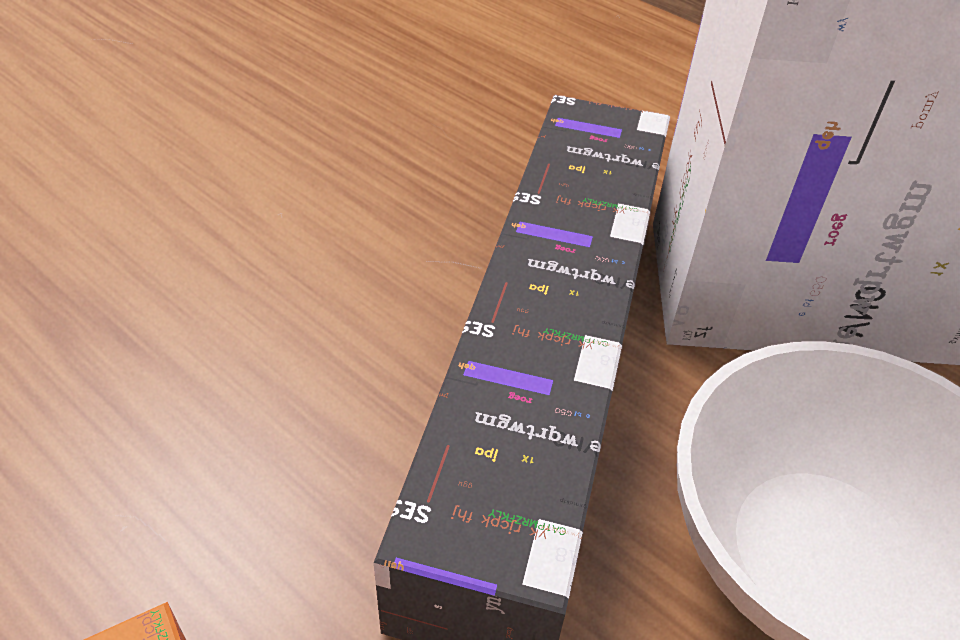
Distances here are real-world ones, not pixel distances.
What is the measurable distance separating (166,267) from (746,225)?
0.598 ft

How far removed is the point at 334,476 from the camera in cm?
23.5

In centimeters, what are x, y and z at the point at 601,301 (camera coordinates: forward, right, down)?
(23.3, 3.2, -0.5)

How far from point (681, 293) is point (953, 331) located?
8.3 cm

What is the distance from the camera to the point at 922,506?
225mm

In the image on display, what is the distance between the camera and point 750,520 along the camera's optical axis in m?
0.225

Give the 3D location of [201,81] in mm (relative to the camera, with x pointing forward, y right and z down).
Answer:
(363, -116, -99)

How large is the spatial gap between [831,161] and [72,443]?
213 mm

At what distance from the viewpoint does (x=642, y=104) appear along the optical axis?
0.364 metres

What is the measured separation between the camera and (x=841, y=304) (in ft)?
0.834

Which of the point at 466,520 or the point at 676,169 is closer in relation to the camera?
the point at 466,520

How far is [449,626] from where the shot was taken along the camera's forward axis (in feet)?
0.630

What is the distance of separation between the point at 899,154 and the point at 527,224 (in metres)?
0.098

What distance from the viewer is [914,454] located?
0.748 feet

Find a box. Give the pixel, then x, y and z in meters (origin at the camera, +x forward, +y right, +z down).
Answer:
(526, 393), at (0.211, 0.011, 0.018)

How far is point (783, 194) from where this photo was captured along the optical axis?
227mm

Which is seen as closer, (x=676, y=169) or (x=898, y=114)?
(x=898, y=114)
